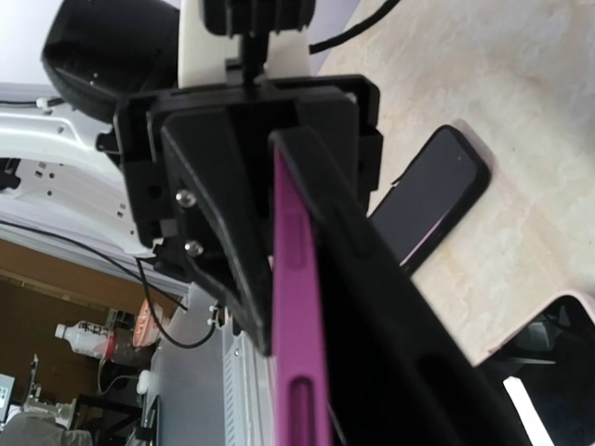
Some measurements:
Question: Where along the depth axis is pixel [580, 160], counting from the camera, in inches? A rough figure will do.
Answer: Depth: 9 inches.

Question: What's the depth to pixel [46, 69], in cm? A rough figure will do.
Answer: Somewhere near 21 centimeters.

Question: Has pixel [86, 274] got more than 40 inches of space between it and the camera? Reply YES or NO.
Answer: YES.

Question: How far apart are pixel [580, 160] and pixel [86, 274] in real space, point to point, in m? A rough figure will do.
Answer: It comes to 1.72 meters.

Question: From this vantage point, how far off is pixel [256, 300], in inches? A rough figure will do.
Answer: Somewhere near 4 inches.

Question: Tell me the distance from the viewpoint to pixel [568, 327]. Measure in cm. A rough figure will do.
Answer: 20 centimeters, roughly.

